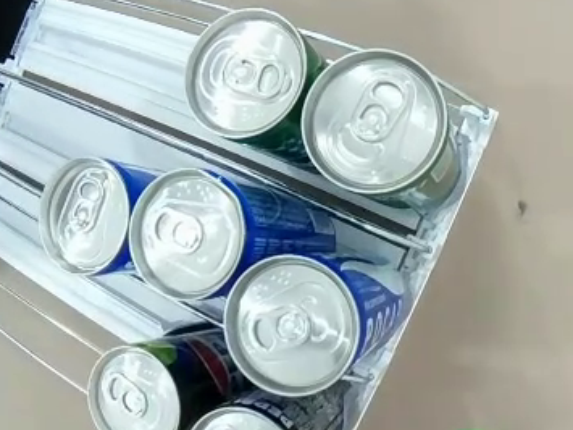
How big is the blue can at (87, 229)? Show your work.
True span ≈ 5.0 cm
Edges: (77, 271), (105, 160)
Span in the image = sqrt((105 - 77)^2 + (271 - 160)^2) = 114 px
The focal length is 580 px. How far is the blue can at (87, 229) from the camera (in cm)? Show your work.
Depth = focal length * true span / span in the image = 580 * 5.0 / 114 = 25.4 cm
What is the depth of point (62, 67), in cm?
41.0
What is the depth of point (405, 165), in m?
0.20
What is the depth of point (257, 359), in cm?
21.4
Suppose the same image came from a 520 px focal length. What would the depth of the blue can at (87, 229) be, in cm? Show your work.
Depth = focal length * true span / span in the image = 520 * 5.0 / 114 = 22.8 cm
